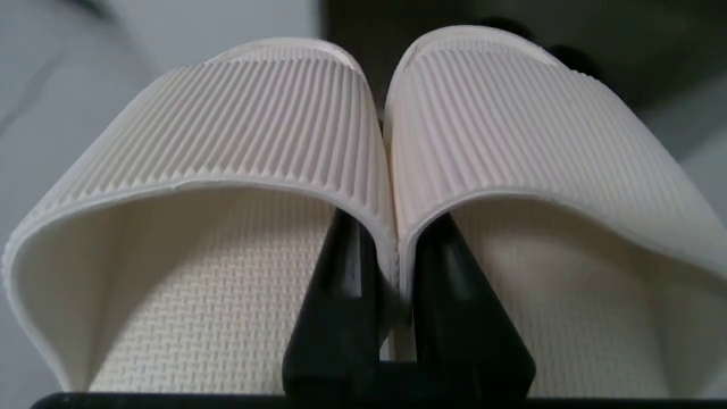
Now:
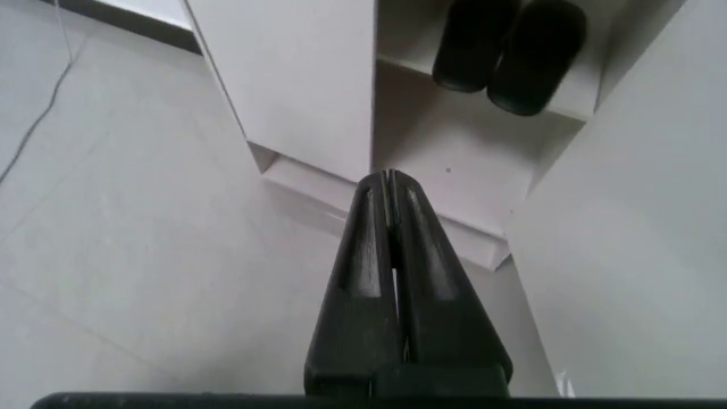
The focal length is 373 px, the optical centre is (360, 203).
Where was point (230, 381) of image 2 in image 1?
out of view
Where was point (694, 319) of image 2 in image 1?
out of view
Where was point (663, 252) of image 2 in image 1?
out of view
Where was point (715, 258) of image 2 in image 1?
out of view
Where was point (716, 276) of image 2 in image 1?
out of view
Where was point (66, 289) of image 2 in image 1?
out of view
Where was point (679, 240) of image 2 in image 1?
out of view
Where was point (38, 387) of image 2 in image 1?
out of view
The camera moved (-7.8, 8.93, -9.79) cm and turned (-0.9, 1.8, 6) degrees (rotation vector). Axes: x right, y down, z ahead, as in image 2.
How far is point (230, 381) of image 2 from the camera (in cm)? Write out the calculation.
Match in image 1: out of view, so can't triangulate
Depth by eye ≈ 73.0 cm
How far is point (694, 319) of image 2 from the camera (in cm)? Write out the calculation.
Match in image 1: out of view, so can't triangulate
Depth by eye ≈ 31.9 cm
